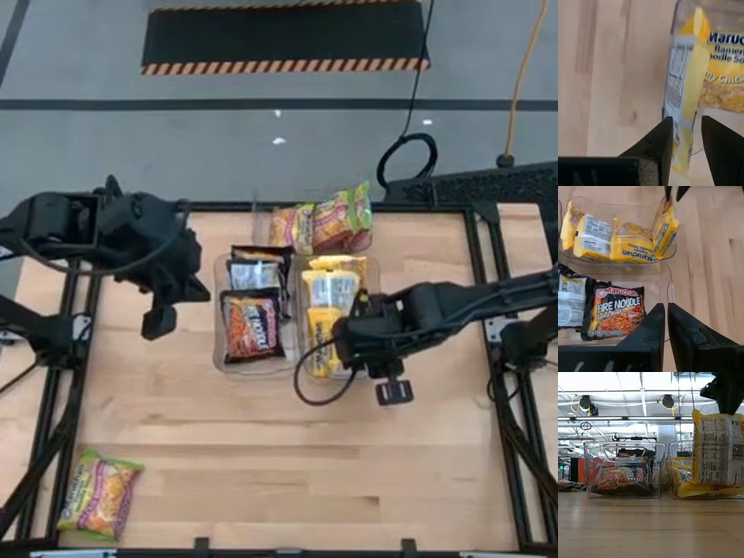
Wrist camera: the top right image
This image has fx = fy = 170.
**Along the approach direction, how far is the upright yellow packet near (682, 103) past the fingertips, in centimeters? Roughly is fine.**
1

